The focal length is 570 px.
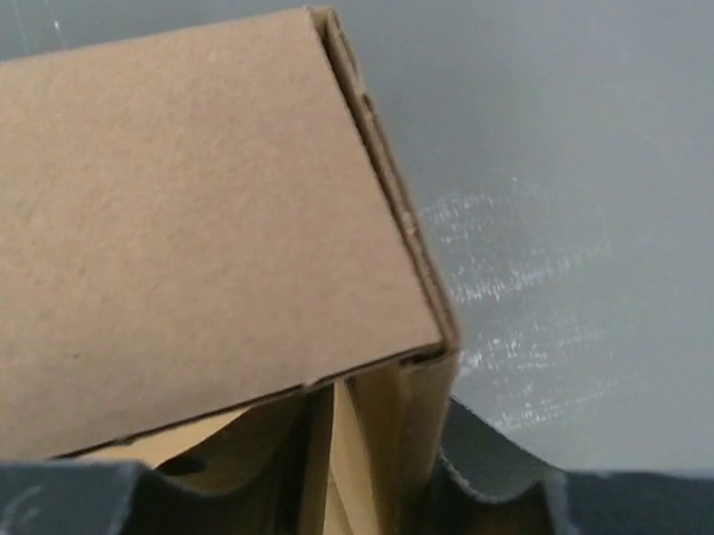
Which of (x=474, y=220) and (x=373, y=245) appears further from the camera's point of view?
(x=474, y=220)

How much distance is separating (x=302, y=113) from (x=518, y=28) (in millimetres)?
164

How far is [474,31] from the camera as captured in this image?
0.218 m

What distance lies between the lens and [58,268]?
0.080 meters

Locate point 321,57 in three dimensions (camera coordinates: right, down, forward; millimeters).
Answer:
(-6, -34, 92)

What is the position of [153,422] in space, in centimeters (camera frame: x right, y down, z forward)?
(-2.5, 1.9, 7.1)

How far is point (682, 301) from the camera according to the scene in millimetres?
223

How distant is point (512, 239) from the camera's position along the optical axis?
0.221m

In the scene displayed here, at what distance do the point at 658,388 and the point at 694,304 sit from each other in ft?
0.122

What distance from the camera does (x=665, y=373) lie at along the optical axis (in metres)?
0.224

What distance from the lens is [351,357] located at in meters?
0.074

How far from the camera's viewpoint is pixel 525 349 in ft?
0.730

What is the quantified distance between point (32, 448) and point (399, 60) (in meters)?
0.188

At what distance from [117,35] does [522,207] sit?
0.549ft

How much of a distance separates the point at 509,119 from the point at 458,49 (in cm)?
3.3

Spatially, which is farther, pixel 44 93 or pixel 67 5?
pixel 67 5

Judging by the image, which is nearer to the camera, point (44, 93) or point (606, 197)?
point (44, 93)

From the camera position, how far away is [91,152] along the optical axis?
0.087m

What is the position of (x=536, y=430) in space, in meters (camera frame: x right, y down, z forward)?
(0.072, 0.065, 0.223)

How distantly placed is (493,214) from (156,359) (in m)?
0.170

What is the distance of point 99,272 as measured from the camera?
7.9 cm
